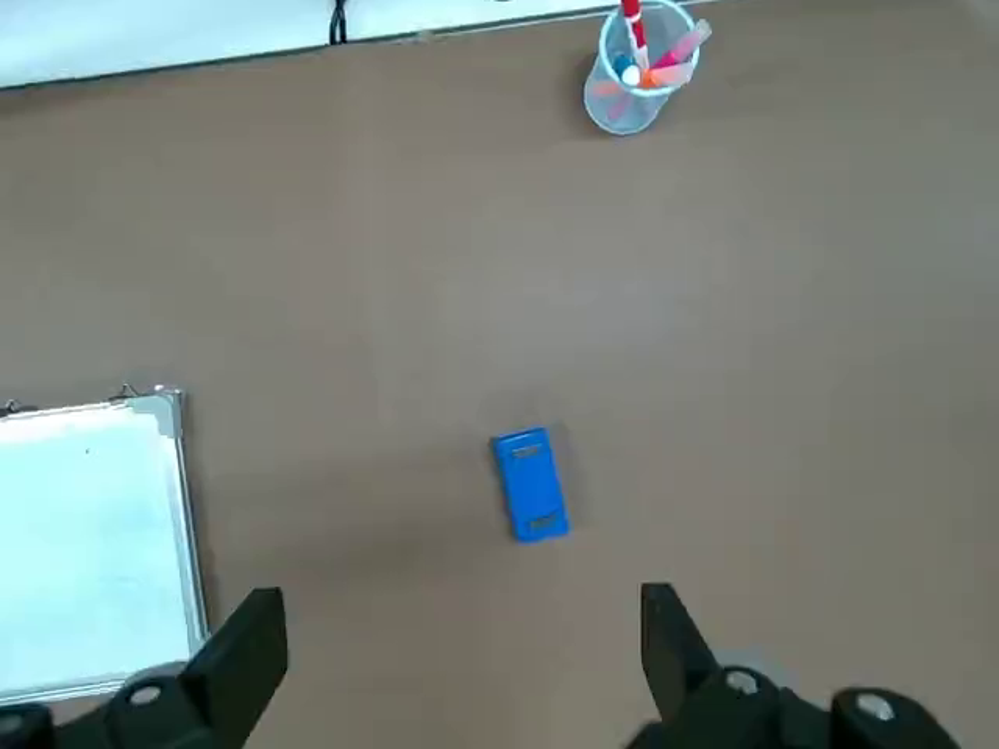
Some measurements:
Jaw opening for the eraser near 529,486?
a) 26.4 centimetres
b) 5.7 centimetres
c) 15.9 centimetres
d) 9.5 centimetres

b

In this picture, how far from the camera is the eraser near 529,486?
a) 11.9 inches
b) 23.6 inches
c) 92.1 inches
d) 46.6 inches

b

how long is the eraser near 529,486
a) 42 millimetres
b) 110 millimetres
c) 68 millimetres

b

